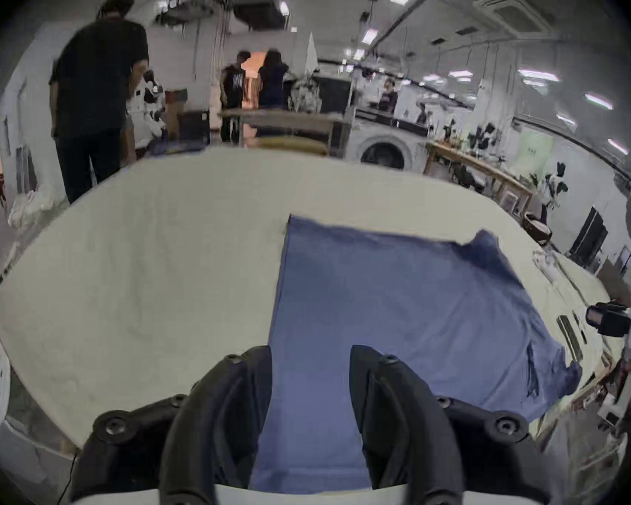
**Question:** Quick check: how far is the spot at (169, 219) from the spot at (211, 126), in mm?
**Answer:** About 5876 millimeters

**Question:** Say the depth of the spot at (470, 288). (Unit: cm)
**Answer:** About 37 centimeters

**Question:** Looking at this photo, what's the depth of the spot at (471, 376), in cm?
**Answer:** About 23 centimeters

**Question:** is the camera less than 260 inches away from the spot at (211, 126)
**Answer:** Yep

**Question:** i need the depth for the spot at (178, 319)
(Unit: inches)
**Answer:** About 9 inches

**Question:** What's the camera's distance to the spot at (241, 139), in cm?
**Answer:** About 159 centimeters

